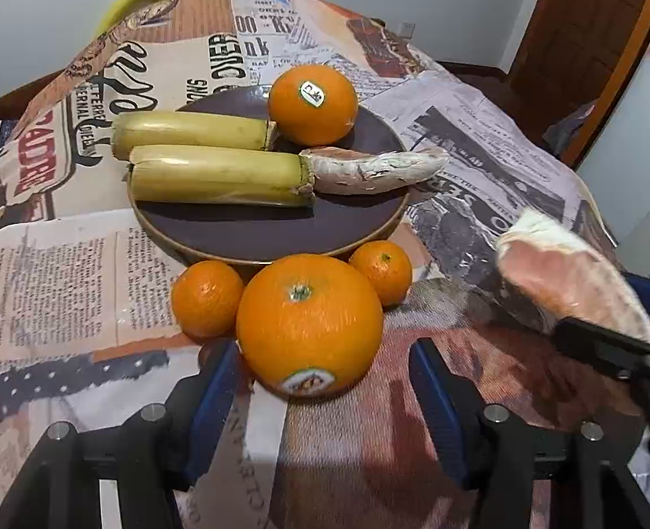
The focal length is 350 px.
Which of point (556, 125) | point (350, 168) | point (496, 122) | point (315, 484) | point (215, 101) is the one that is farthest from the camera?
point (556, 125)

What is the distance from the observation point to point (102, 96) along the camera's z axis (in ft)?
0.92

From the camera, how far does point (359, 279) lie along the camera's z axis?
0.467 ft

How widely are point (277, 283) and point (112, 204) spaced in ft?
0.46

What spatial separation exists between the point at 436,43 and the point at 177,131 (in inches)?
77.33

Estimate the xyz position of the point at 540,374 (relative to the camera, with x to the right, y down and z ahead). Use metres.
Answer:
(0.117, 0.060, 0.155)

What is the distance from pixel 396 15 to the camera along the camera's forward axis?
1378 millimetres

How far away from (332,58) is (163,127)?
280 millimetres

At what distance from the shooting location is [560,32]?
130.4cm

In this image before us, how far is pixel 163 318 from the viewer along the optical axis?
160mm

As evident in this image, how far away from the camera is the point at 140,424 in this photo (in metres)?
0.07

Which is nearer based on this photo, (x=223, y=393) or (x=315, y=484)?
(x=223, y=393)

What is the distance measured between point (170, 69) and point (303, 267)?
1.165 feet

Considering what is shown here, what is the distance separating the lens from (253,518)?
4.18 inches

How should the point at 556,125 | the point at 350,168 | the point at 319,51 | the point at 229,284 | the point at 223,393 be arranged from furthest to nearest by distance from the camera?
the point at 556,125
the point at 319,51
the point at 350,168
the point at 229,284
the point at 223,393

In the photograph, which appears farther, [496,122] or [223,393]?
[496,122]

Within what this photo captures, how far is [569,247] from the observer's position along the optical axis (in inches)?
5.47

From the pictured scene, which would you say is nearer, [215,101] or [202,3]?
[215,101]

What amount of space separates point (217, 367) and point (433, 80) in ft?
1.42

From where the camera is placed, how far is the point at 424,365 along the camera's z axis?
100 millimetres

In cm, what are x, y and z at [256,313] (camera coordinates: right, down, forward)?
(-2.6, 1.9, 13.1)

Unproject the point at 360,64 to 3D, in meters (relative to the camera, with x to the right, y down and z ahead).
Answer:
(0.045, -0.253, 0.385)

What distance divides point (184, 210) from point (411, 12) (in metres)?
1.80
